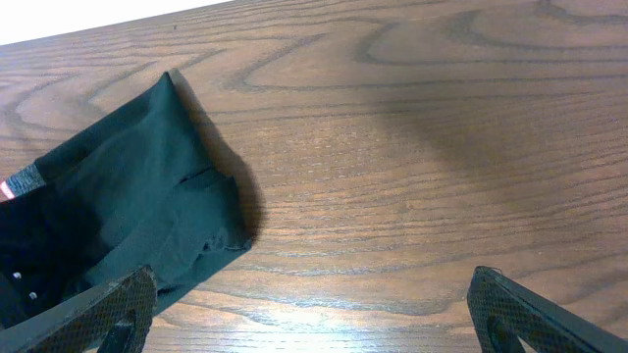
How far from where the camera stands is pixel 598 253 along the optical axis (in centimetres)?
24.2

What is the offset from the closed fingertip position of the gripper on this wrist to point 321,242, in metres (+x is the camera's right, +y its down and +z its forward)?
(0.009, 0.026, 0.193)

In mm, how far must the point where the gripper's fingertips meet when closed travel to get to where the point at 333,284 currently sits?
194

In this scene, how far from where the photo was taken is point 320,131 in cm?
31.0

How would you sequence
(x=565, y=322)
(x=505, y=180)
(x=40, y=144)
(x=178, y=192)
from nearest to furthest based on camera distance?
(x=565, y=322)
(x=505, y=180)
(x=178, y=192)
(x=40, y=144)

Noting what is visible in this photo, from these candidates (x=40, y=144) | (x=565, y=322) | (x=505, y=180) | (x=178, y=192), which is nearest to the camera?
(x=565, y=322)

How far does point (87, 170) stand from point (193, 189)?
0.136m

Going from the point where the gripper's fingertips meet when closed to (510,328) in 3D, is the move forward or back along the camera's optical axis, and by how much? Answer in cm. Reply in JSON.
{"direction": "back", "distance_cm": 1.8}

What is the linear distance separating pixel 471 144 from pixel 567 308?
0.144 metres

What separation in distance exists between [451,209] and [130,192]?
31.2 cm

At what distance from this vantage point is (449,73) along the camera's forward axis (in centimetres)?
29.5

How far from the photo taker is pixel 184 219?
0.295 metres

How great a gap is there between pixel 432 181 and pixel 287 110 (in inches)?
6.10

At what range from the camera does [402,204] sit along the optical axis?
11.02 inches

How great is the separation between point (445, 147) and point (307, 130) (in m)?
0.128

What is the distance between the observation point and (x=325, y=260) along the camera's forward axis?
28.4cm

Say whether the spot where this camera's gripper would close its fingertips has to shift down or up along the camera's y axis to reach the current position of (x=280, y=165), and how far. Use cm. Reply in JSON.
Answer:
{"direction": "up", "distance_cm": 4.5}

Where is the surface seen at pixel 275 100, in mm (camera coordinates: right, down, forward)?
(-37, -77, 327)

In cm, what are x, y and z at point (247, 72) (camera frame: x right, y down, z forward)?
(-6.8, -11.1, 34.1)

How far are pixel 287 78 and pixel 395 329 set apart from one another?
0.255m

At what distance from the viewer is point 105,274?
0.314 meters

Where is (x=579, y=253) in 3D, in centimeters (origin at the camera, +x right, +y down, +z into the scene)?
(20.8, 6.1, 24.4)

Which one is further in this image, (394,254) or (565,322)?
(394,254)

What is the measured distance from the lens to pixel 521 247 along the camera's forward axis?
25.3 centimetres

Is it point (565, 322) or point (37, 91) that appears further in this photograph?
point (37, 91)

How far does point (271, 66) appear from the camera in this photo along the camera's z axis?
1.102 feet

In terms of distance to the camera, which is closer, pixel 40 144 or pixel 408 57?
pixel 408 57
